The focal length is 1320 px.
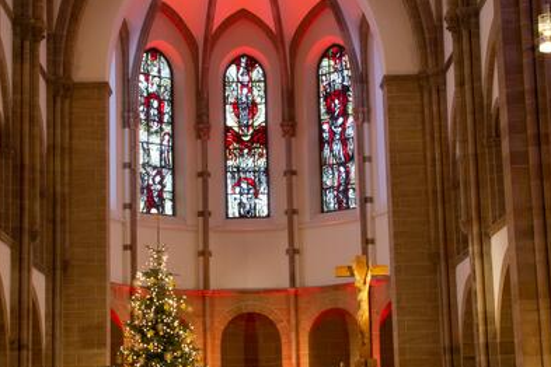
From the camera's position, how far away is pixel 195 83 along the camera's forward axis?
39.7 metres

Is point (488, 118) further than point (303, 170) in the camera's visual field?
No

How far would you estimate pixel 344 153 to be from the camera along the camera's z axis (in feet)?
127

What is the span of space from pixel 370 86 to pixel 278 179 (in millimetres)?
4370

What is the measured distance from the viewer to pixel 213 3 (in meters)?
38.3

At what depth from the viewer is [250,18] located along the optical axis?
130 feet

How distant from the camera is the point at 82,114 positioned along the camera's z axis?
3283cm

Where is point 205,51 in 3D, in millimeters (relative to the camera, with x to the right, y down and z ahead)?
(-2094, -3957, 39312)

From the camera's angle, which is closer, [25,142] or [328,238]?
[25,142]

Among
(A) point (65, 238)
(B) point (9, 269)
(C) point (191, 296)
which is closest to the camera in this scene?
(B) point (9, 269)

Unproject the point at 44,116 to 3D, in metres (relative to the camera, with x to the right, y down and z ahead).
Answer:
(-5.56, -1.60, 31.55)

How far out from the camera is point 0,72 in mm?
26146

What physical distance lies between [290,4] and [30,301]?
14726 millimetres

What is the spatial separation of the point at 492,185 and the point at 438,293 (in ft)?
19.4

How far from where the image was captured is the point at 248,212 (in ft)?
130

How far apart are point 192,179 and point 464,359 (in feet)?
38.9

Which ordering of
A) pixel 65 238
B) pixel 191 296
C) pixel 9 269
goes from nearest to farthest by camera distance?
pixel 9 269 < pixel 65 238 < pixel 191 296

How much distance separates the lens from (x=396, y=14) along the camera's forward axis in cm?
3296

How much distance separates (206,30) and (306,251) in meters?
7.19

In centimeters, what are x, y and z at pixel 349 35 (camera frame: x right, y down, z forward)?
(210, -418, 3729)

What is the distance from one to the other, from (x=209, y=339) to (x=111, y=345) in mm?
2800

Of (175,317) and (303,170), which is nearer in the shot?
(175,317)

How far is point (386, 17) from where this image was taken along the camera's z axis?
3302 centimetres
